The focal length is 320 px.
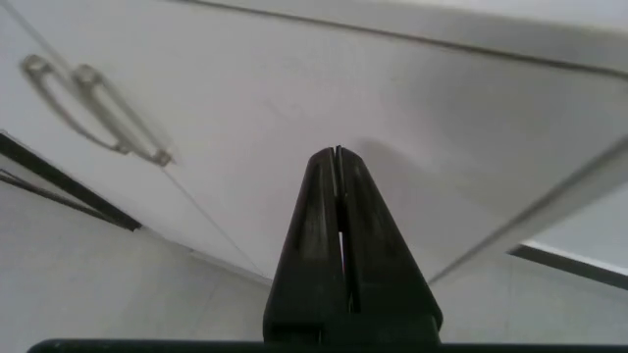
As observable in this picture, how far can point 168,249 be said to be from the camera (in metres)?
0.911

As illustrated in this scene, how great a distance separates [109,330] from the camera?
2.755 ft

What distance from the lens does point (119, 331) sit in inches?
32.90

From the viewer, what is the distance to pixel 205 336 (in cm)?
80.7

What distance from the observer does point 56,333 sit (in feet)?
2.802

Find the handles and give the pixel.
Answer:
(98, 108)
